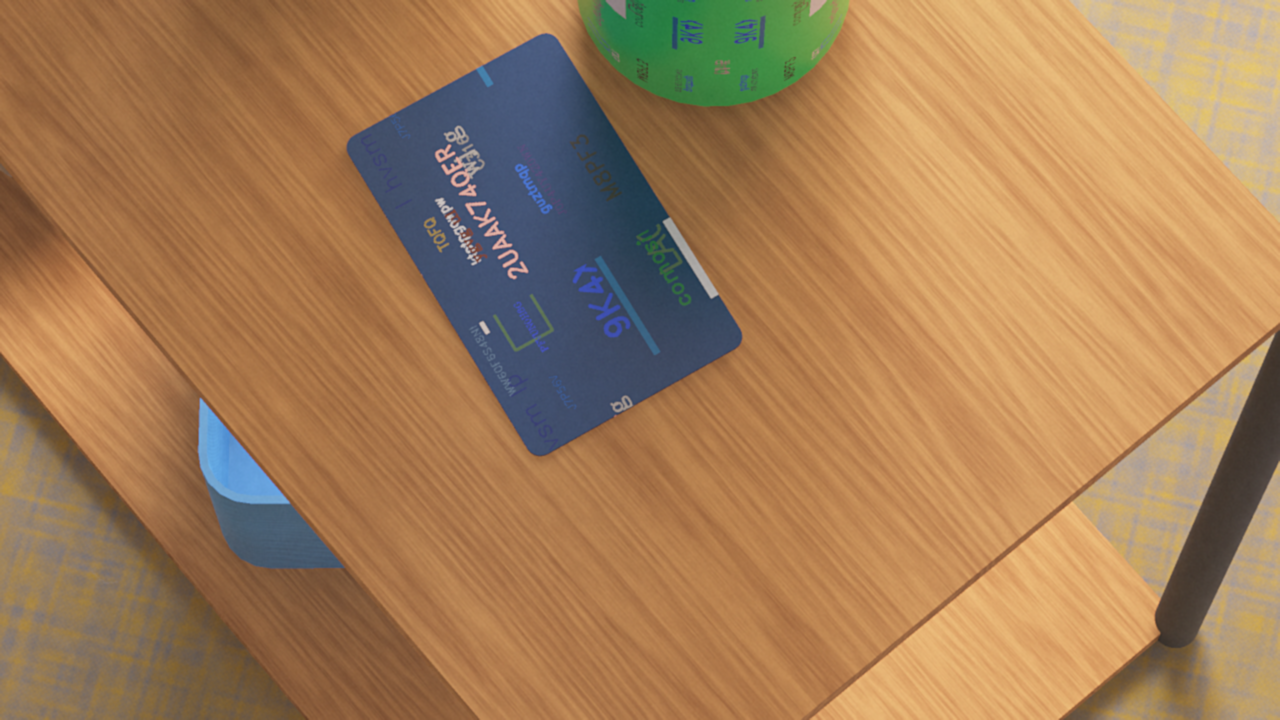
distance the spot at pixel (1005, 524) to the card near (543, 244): 11.9 cm
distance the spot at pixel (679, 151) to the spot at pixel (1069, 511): 31.2 cm
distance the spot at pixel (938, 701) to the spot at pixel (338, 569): 17.4 cm
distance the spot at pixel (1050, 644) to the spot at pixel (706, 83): 32.9 cm
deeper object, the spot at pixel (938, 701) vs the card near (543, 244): the spot at pixel (938, 701)
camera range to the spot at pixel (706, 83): 95.5 cm
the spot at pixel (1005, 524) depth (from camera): 94.3 cm
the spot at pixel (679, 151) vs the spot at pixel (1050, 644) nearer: the spot at pixel (679, 151)
